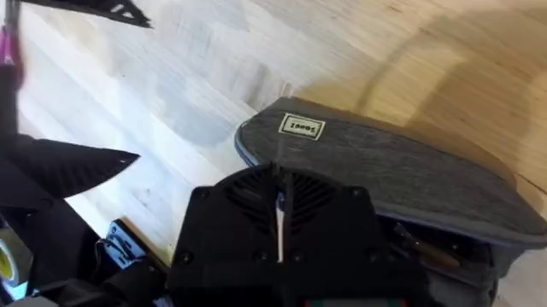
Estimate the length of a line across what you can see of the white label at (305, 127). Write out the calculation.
Physical size: about 3.5 cm
Edges: (282, 122), (322, 131)
Apparent size = sqrt((322 - 282)^2 + (131 - 122)^2) = 41 px
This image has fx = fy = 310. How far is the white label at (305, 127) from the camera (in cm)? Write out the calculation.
Depth = focal length * physical size / apparent size = 310 * 3.5 / 41 = 26.5 cm
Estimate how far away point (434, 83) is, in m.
0.254
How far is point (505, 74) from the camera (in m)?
0.231
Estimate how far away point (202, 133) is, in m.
0.377
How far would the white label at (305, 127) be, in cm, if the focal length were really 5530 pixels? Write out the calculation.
Depth = focal length * physical size / apparent size = 5530 * 3.5 / 41 = 472.1 cm
